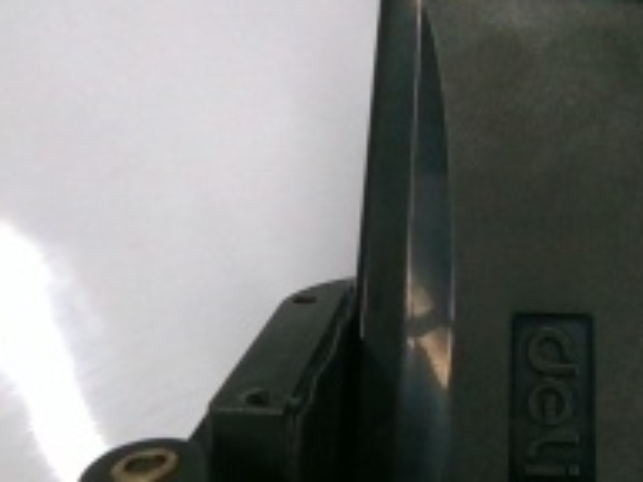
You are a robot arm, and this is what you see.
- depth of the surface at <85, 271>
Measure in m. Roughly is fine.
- The camera is 0.13 m from the surface at <85, 271>.
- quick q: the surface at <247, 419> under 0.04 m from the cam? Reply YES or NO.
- NO
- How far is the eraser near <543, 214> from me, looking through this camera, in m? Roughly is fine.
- The eraser near <543, 214> sits about 0.08 m away.
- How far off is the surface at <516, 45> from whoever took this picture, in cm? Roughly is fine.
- 9 cm.
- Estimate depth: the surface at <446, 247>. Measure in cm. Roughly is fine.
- About 8 cm from the camera.
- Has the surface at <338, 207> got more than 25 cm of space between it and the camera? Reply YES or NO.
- NO
